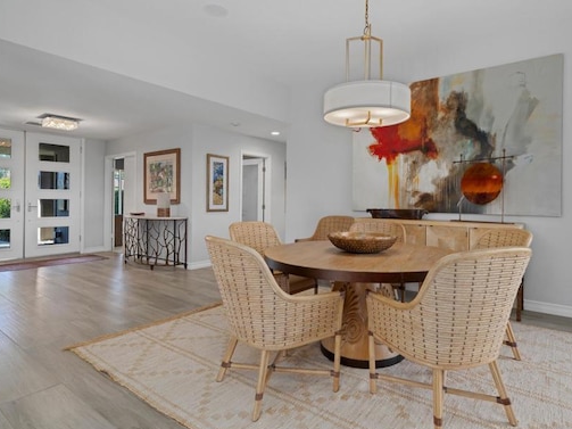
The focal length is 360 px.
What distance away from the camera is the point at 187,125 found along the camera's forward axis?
5693mm

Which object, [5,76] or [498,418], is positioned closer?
[498,418]

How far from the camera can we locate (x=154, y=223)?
627cm

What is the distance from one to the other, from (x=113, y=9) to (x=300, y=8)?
5.23 feet

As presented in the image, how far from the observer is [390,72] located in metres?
4.14

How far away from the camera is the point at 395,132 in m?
4.12

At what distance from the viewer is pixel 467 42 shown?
3589 millimetres

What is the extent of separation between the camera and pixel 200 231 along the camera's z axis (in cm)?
584

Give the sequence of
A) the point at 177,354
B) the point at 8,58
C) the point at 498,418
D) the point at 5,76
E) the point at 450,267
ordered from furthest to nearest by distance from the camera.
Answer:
the point at 5,76, the point at 8,58, the point at 177,354, the point at 498,418, the point at 450,267

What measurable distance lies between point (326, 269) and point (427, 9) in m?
2.54

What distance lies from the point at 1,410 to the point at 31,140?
20.1ft

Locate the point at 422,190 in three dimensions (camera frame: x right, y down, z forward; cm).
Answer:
(151, -26, 391)

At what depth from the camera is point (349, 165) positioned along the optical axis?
4.60 meters

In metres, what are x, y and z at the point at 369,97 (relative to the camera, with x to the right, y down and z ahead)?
(0.49, -0.69, 2.10)

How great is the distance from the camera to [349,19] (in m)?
3.19

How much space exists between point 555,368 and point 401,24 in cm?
299

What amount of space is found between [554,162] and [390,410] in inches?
108

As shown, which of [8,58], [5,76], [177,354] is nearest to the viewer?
[177,354]

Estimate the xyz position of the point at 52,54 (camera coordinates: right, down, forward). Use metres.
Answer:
(-1.77, -1.23, 2.88)

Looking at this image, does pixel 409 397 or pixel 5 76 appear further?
pixel 5 76

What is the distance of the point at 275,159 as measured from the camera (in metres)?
7.23

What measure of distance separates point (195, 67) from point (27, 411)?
326 cm

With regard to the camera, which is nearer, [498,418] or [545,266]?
[498,418]
